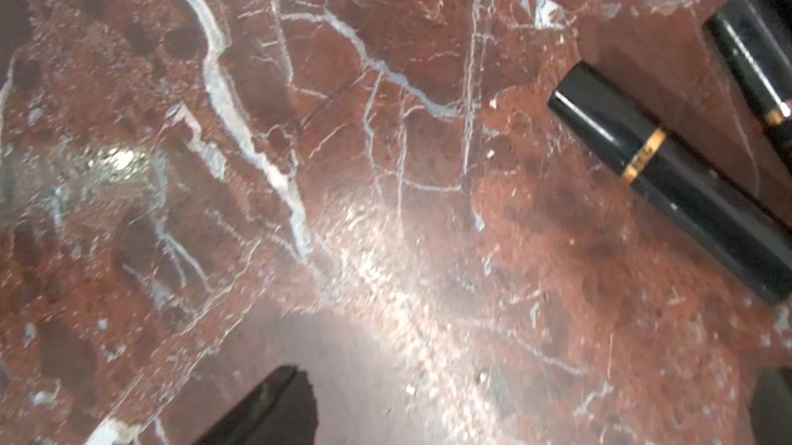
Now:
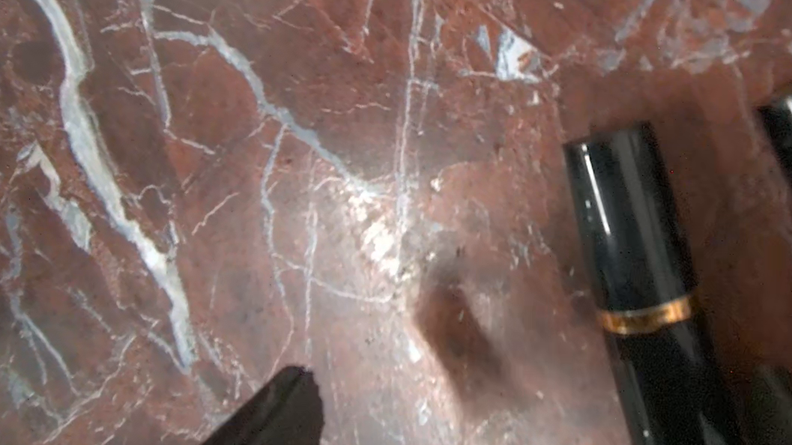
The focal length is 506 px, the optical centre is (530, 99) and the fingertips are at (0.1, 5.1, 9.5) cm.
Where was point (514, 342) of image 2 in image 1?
[551, 206]
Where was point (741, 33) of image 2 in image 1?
out of view
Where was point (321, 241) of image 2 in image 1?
[409, 152]
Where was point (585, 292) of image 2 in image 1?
[600, 165]
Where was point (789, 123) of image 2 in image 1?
[721, 28]
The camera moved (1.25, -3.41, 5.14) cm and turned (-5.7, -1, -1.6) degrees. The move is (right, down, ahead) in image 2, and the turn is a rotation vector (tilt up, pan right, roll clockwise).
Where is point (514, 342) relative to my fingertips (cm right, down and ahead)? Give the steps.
Same point in image 1: (551, 206)
Lens distortion: small
Without the rotation = (551, 206) rotated by (5.7, 1, 1.6) degrees = (557, 155)
Shift in y = 155 - 342 = -187 px
Pixels from centre = 155 - 99 = 56 px
Depth = (focal length * move down - pixels from centre * move ahead) / shift = (506 * (-3.41) - 56 * 5.14) / (-187) = (-1725.46 - 287.84) / (-187) = -2013.3 / (-187) = 10.8 cm
Right of the camera: about -0.4 cm
Down from the camera: about 4.8 cm
From the fingertips = (right, down, depth) - fingertips = (-0.4, 4.8, 10.8) - (0.1, 5.1, 9.5) = (-0.5, -0.3, 1.3) cm
Between the fingers? maybe
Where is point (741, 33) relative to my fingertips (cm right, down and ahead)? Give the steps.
Same point in image 1: out of view, so can't triangulate
Depth by eye: about 10.1 cm
Right of the camera = (x - centre x) * depth / focal length = (741 - 530) * 10.1 / 506 = 4.2 cm
Down from the camera = (y - centre y) * depth / focal length = (33 - 99) * 10.1 / 506 = -1.3 cm
From the fingertips = (right, down, depth) - fingertips = (4.2, -1.3, 10.1) - (0.1, 5.1, 9.5) = (4.1, -6.4, 0.6) cm
Between the fingers? no
